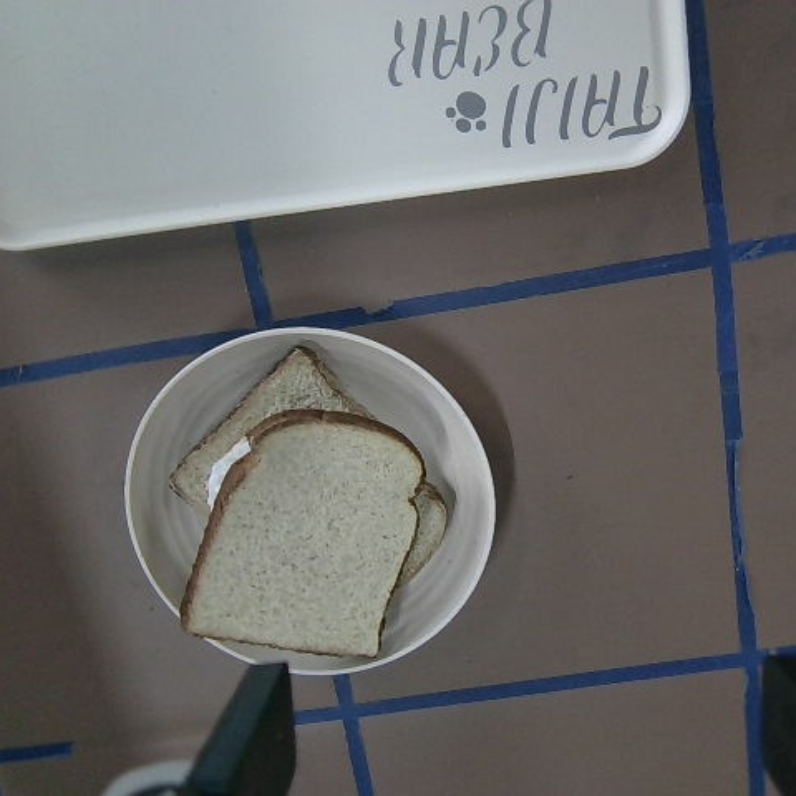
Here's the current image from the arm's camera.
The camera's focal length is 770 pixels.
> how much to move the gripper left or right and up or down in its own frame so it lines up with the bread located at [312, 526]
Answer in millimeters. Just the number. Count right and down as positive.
[-91, 35]
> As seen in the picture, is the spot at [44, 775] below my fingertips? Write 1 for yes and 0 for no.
1
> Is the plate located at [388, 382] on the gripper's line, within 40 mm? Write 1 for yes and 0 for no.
0
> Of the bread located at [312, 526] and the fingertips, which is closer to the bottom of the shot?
the fingertips
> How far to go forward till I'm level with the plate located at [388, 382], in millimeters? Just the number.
260
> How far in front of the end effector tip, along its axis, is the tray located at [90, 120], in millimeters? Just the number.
252
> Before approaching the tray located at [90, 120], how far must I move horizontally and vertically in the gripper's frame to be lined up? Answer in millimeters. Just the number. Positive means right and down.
[-203, -173]
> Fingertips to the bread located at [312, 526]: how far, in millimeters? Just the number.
255
